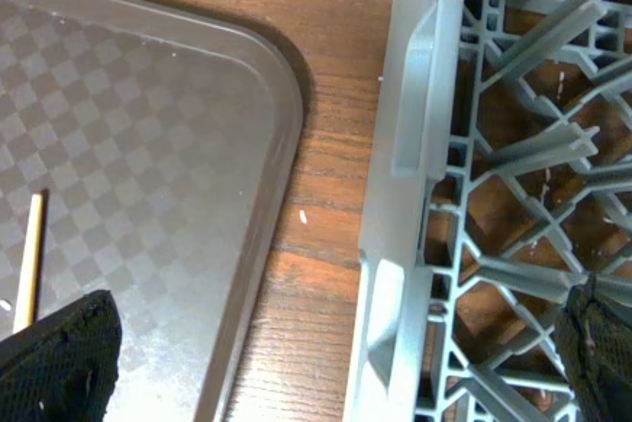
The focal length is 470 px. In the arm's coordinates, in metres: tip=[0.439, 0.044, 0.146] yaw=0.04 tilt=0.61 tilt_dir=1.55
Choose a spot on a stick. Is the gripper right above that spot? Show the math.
Stick: pixel (26, 303)
Where the gripper would land: (319, 278)
Offset right in the picture ≈ -0.147 m
Offset up in the picture ≈ -0.014 m
Picture right, in the arm's axes = (cos(yaw), sin(yaw)) = (cos(0.04), sin(0.04)) = (0.999, 0.040)
Picture up, in the arm's axes = (-sin(yaw), cos(yaw)) = (-0.040, 0.999)
Move = offset right * picture right + offset up * picture up = -0.147 * (0.999, 0.040) + (-0.014) * (-0.040, 0.999) = (-0.146, -0.020) m
New position = tip + move = (0.439, 0.044) + (-0.146, -0.020) = (0.293, 0.024) m
Length of the move = sqrt((-0.146)^2 + (-0.020)^2) = 0.147 m
Lined up (within 0.02 m)? 0.147 >= 0.02, so no
